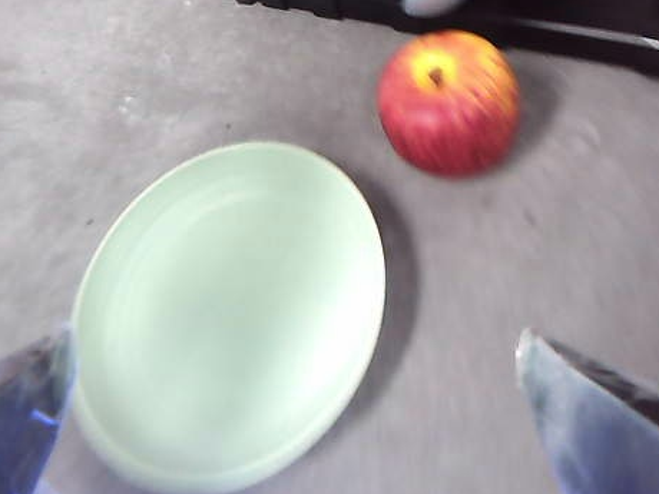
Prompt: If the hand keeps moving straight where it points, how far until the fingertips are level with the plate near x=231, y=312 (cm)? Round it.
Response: Approx. 23 centimetres.

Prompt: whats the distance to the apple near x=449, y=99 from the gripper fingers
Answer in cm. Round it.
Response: The apple near x=449, y=99 is 21 centimetres away.

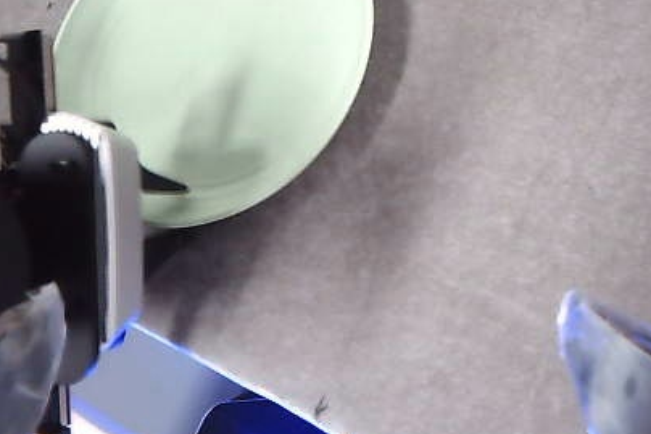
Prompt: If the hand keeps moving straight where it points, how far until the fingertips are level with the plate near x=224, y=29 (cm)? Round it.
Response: Approx. 31 centimetres.

